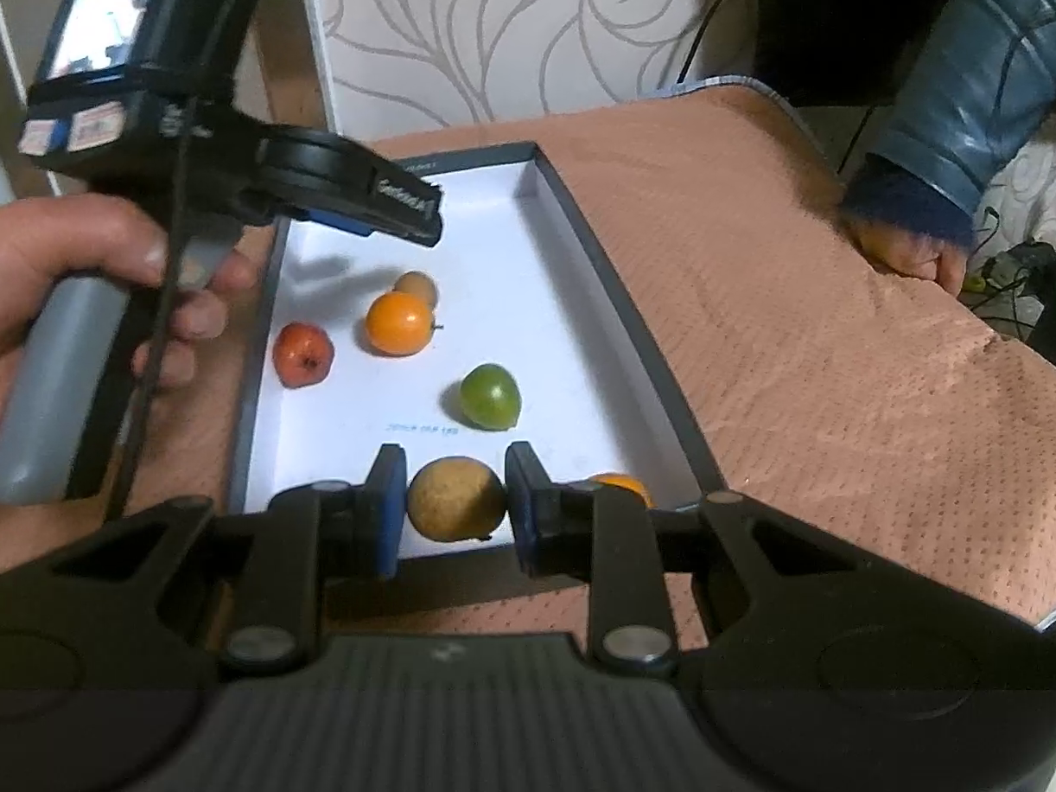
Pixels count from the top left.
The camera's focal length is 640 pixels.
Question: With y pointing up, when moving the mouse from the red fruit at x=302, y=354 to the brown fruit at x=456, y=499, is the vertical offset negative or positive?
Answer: Negative.

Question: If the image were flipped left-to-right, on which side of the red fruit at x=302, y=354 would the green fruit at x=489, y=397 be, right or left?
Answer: Left.

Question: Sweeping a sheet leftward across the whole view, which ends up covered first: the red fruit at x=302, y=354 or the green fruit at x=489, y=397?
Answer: The green fruit.

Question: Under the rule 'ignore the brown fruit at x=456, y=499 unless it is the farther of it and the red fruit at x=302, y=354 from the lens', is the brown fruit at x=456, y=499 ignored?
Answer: Yes.

